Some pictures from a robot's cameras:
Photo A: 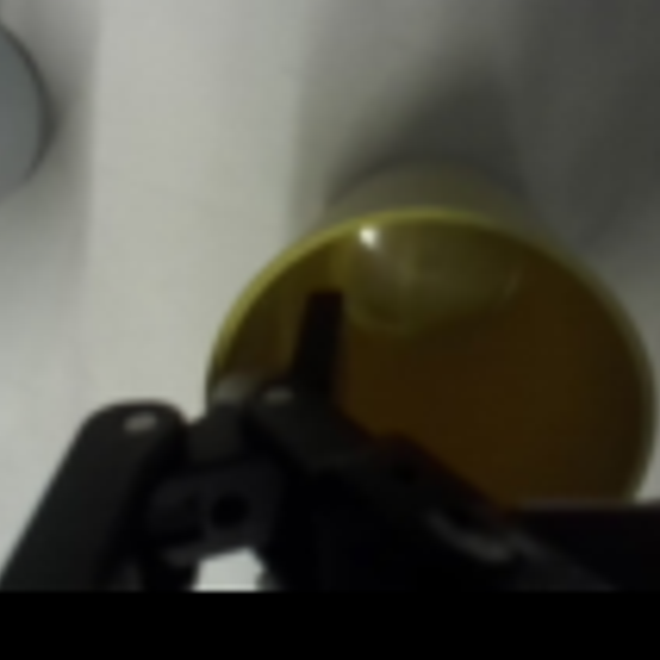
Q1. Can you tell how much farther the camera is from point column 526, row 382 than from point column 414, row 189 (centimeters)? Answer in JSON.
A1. {"estimate_cm": 3.1}

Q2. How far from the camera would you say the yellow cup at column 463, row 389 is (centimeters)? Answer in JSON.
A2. {"estimate_cm": 19.7}

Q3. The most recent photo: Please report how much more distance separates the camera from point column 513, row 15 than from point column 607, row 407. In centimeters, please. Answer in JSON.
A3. {"estimate_cm": 2.6}

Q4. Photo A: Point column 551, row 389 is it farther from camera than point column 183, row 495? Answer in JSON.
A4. {"estimate": true}

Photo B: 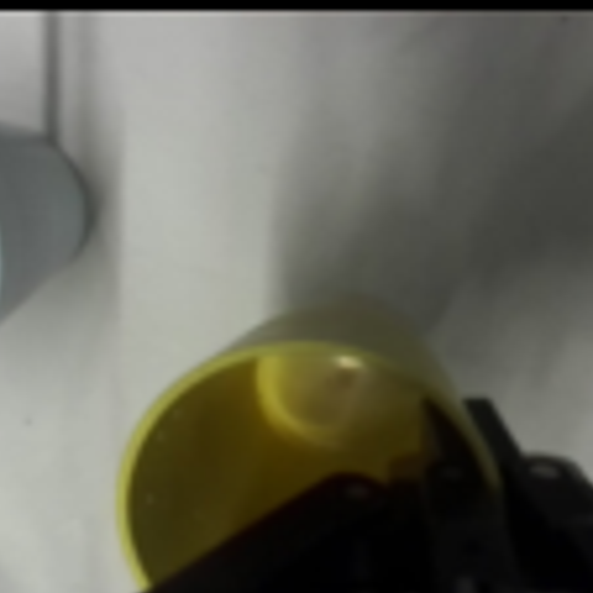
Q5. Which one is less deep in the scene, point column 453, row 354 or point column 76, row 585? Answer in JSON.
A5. {"estimate": "point column 453, row 354"}

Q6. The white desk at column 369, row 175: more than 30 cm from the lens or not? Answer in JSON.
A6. {"estimate": false}

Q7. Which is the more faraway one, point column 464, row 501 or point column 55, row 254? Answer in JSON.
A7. {"estimate": "point column 55, row 254"}

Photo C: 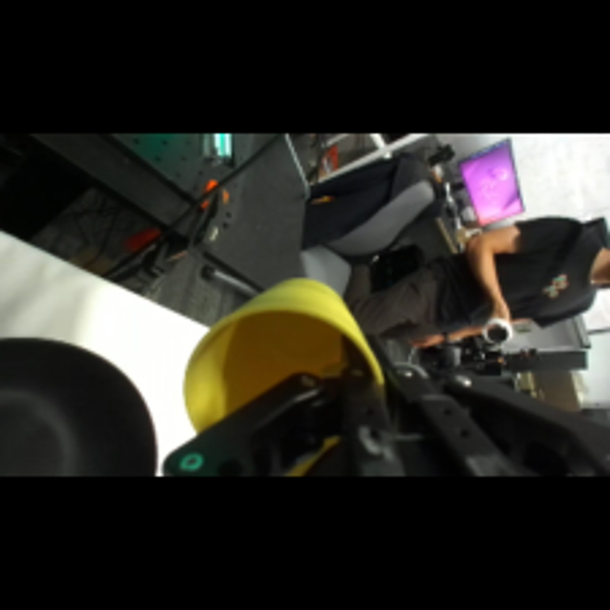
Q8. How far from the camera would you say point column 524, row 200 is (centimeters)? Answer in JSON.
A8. {"estimate_cm": 238.8}

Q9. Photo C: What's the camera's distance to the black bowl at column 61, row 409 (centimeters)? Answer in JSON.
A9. {"estimate_cm": 25.5}

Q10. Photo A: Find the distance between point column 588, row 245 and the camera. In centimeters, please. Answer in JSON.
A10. {"estimate_cm": 19.7}

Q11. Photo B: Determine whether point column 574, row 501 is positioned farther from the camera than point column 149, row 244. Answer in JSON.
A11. {"estimate": false}

